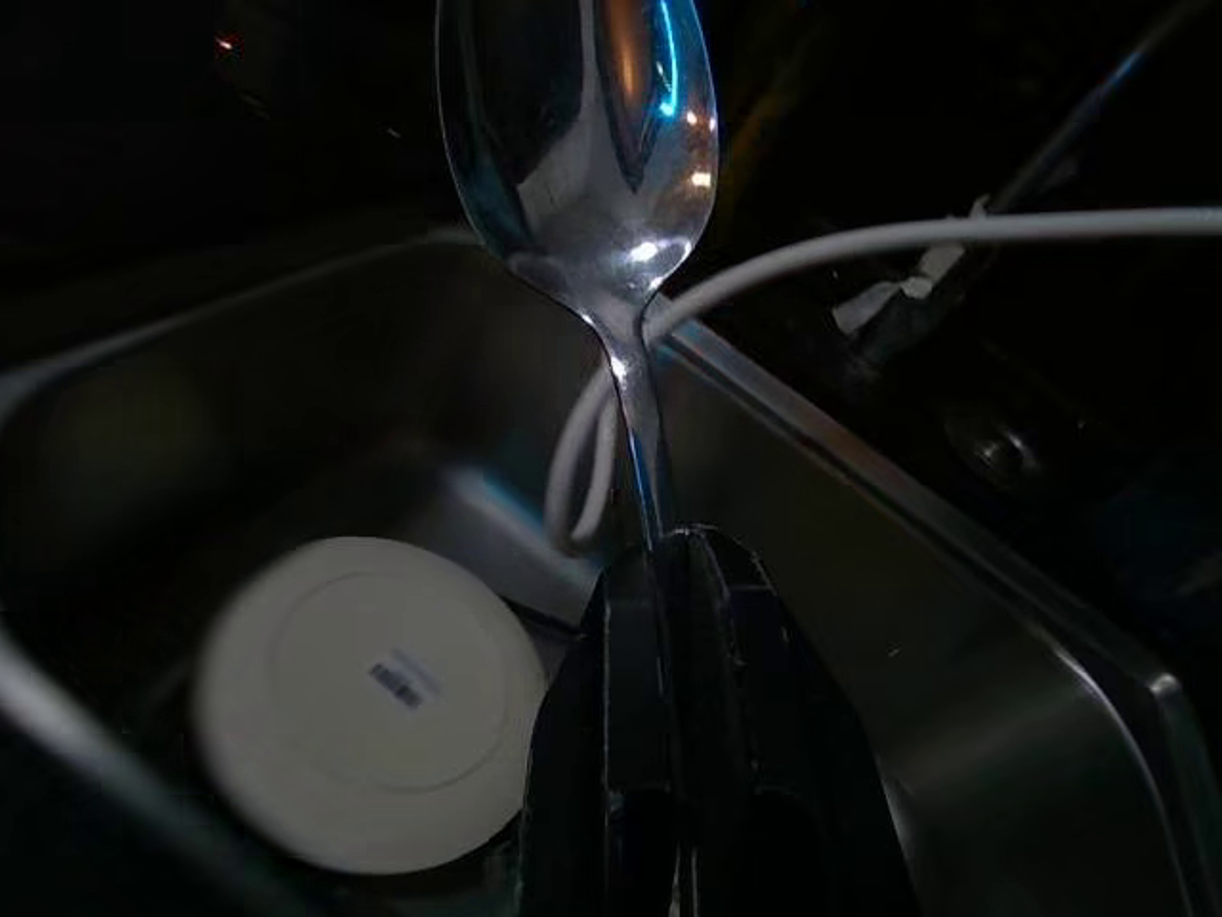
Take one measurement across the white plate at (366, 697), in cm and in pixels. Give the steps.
Physical size ≈ 20.0 cm
Edge pixels: (327, 869), (402, 543)
Apparent size = √((402 − 327)² + (869 − 543)²) = 335 px
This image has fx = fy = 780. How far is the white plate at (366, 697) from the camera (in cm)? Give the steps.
Depth = focal length × physical size / apparent size = 780 × 20.0 / 335 = 46.6 cm
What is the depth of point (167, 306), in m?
0.332
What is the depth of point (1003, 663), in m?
0.414
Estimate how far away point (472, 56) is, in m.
0.130
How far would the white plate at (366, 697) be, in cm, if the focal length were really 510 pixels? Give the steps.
Depth = focal length × physical size / apparent size = 510 × 20.0 / 335 = 30.4 cm
